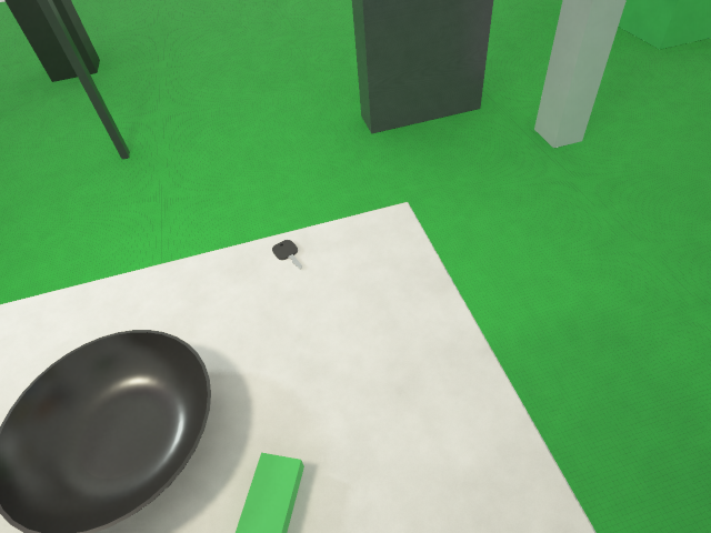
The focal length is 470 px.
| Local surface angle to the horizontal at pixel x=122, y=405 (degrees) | 0 |
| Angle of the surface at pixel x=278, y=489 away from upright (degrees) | 90 |
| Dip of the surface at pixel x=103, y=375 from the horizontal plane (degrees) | 35 |
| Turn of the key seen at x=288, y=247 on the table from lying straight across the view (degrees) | 56 |
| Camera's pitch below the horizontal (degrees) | 48 |
